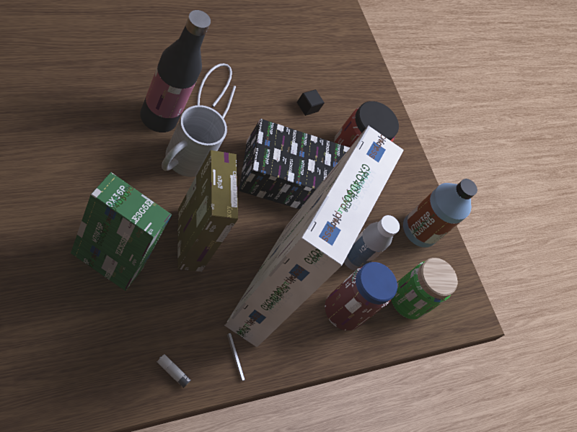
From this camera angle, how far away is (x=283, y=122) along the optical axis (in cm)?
131.0

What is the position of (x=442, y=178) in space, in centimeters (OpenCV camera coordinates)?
(49.3, -12.1, 247.1)

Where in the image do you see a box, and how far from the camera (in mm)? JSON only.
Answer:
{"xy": [208, 211], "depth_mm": 988}

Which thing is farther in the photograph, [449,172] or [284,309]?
[449,172]

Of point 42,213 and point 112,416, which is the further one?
point 42,213

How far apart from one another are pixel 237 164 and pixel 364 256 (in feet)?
0.82

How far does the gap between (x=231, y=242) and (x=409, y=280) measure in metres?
0.27

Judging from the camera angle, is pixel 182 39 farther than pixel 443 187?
No

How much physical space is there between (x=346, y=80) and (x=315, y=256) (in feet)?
2.03

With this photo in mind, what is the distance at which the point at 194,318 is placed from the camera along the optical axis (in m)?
1.08

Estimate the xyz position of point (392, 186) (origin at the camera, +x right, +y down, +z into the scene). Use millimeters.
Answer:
(180, -50, 1334)

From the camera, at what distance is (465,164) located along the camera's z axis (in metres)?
2.54

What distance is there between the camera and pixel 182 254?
3.575ft

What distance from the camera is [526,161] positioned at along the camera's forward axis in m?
2.66

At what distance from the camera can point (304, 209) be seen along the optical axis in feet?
3.56

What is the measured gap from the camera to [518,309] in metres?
2.33

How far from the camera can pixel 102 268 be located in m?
1.04

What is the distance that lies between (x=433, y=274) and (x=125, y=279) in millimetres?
449
